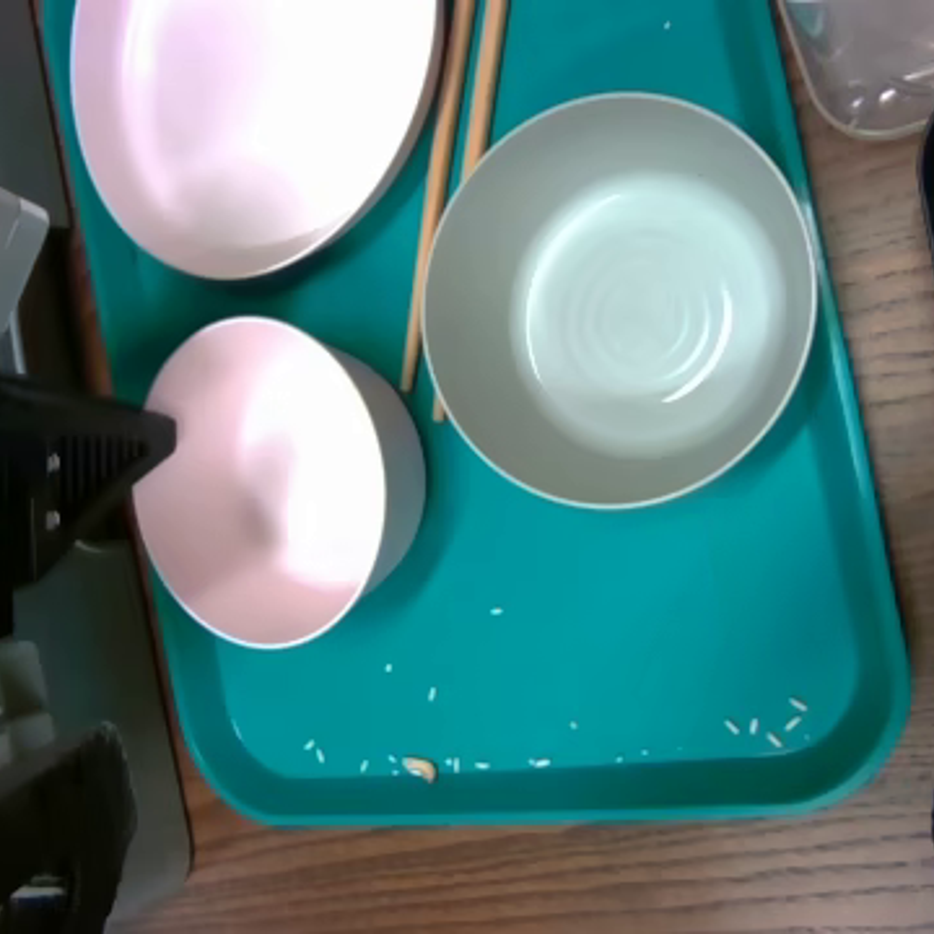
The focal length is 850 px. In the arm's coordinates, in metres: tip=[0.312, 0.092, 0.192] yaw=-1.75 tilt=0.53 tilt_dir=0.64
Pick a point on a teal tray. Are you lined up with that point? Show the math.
Teal tray: pixel (551, 660)
Going straight down, the gripper lands at: (771, 527)
Gap right in the picture ≈ -0.077 m
Gap up in the picture ≈ -0.054 m
Picture right, in the arm's axes = (cos(yaw), sin(yaw)) = (cos(-1.75), sin(-1.75)) = (-0.178, -0.984)
Picture up, in the arm's axes = (-sin(yaw), cos(yaw)) = (0.984, -0.178)
Move = gap right · picture right + gap up · picture up = -0.077 · (-0.178, -0.984) + (-0.054) · (0.984, -0.178) = (-0.039, 0.085) m
Goal = tip + move = (0.312, 0.092) + (-0.039, 0.085) = (0.273, 0.177) m
Length of the move = √((-0.039)² + 0.085²) = 0.094 m
Lined up (within 0.02 m)? 0.094 ≥ 0.02, so no
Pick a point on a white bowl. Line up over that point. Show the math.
White bowl: pixel (245, 99)
Going straight down, the gripper lands at: (771, 527)
Gap right in the picture ≈ -0.216 m
Gap up in the picture ≈ 0.166 m
Picture right, in the arm's axes = (cos(yaw), sin(yaw)) = (cos(-1.75), sin(-1.75)) = (-0.178, -0.984)
Picture up, in the arm's axes = (-sin(yaw), cos(yaw)) = (0.984, -0.178)
Move = gap right · picture right + gap up · picture up = -0.216 · (-0.178, -0.984) + 0.166 · (0.984, -0.178) = (0.202, 0.183) m
Goal = tip + move = (0.312, 0.092) + (0.202, 0.183) = (0.514, 0.275) m
Length of the move = √(0.202² + 0.183²) = 0.273 m
Lined up before the move (within 0.02 m)? 0.273 ≥ 0.02, so no
